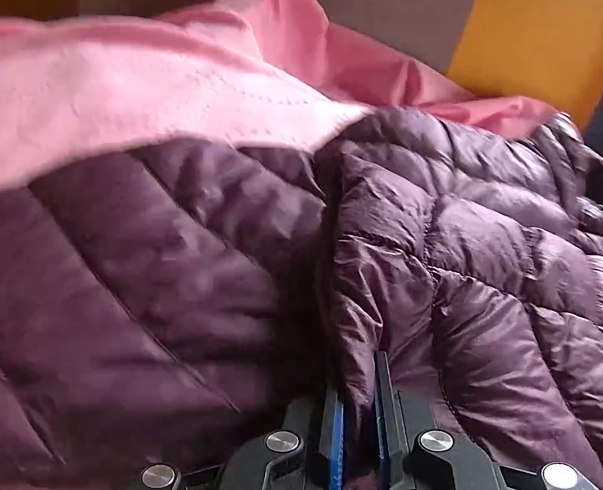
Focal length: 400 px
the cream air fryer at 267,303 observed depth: not in frame
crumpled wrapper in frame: no
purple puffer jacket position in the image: 519,300
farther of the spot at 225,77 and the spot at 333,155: the spot at 225,77
